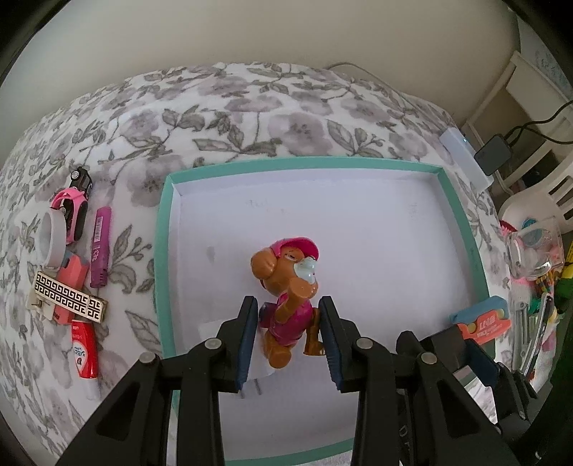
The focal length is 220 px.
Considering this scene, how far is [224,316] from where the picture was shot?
0.499ft

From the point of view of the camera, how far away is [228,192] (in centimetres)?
18.6

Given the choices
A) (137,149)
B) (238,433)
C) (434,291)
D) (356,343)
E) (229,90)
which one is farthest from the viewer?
(229,90)

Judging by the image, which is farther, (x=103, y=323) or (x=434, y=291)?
(x=434, y=291)

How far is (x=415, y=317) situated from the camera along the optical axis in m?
0.165

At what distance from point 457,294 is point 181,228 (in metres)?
0.279

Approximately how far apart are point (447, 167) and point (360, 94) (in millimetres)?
178

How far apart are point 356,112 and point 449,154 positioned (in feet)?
0.564

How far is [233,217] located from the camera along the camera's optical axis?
0.179 meters

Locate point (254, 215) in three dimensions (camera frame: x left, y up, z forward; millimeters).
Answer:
(26, 26, 181)

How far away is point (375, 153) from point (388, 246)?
117mm

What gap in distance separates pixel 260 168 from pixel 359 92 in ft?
0.835

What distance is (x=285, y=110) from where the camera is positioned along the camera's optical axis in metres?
0.236

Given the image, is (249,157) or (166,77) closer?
(249,157)

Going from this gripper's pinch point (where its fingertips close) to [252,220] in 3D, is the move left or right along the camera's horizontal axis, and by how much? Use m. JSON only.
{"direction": "left", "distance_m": 0.027}

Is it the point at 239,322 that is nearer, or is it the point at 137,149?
the point at 239,322

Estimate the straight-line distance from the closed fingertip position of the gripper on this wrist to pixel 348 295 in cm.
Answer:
6.2

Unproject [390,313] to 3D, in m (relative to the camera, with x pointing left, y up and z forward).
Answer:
(-0.089, -0.056, 0.165)

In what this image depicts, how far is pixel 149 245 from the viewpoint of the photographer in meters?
0.166

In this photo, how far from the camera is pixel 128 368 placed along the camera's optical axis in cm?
12.8

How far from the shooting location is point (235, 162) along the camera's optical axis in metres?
0.164

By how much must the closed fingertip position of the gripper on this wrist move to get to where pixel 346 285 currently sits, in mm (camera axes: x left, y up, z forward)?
(-49, 4, 39)

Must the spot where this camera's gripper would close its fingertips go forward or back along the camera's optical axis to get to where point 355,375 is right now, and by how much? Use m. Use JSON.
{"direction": "back", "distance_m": 0.066}

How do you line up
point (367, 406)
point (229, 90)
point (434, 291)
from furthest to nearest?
1. point (229, 90)
2. point (434, 291)
3. point (367, 406)

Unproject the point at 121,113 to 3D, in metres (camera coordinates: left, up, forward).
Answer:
(0.254, 0.207, 0.223)

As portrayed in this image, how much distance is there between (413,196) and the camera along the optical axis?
210 millimetres

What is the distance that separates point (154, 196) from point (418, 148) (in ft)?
1.100
